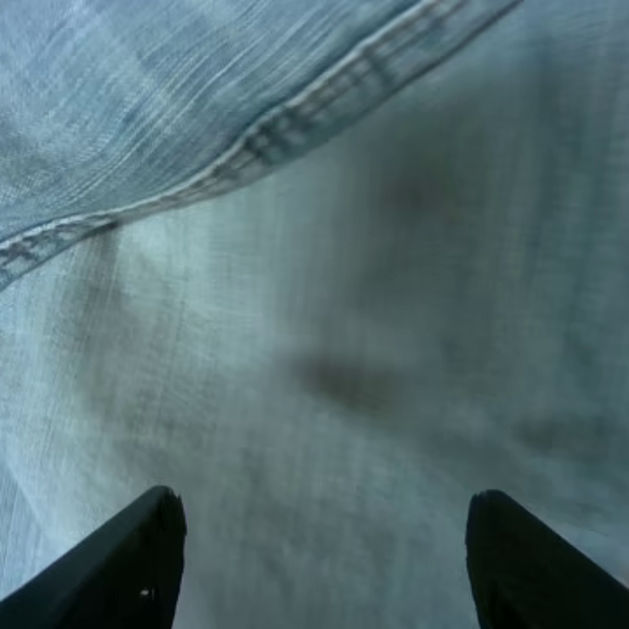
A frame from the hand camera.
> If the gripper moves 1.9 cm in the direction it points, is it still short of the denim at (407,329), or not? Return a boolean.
true
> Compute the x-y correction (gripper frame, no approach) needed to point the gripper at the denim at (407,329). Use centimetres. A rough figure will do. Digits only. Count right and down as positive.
(2, -2)
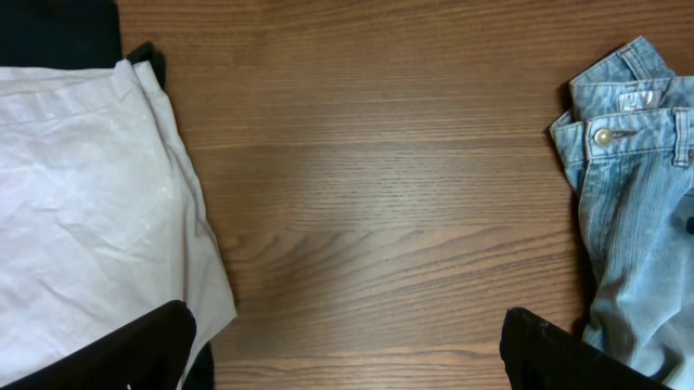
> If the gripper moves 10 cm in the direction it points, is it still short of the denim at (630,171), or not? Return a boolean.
true
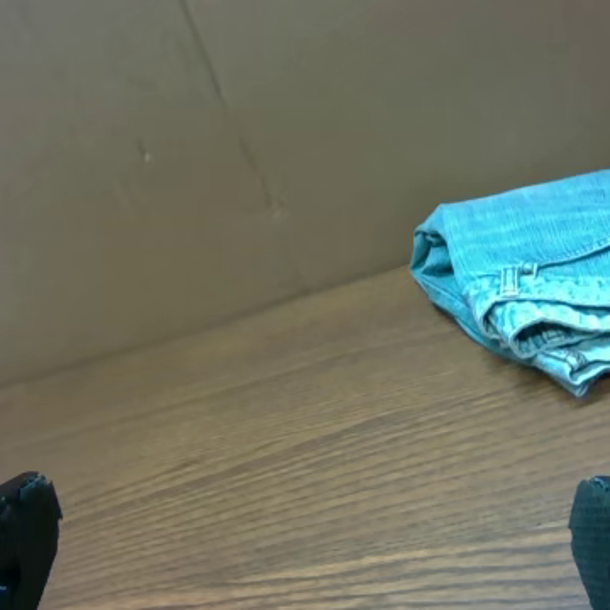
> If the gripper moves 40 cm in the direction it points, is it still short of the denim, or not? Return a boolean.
false
